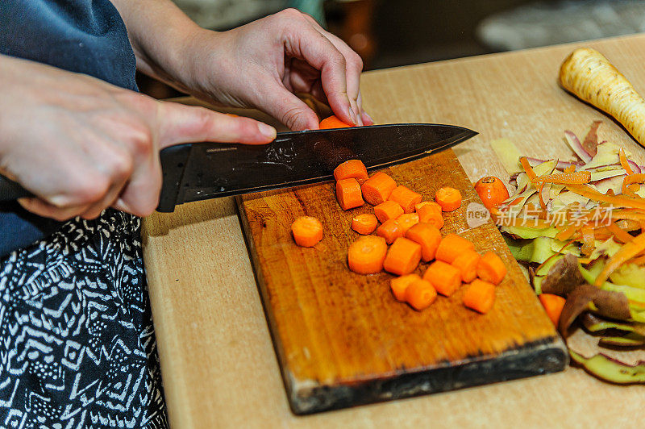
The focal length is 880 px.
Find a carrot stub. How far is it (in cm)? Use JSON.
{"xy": [452, 247], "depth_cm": 54.3}
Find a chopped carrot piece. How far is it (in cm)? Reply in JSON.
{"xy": [443, 277], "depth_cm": 53.1}
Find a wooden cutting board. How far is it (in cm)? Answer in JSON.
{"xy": [365, 314], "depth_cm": 53.1}
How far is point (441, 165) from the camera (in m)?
0.63
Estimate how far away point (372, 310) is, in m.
0.53
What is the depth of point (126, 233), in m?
0.61
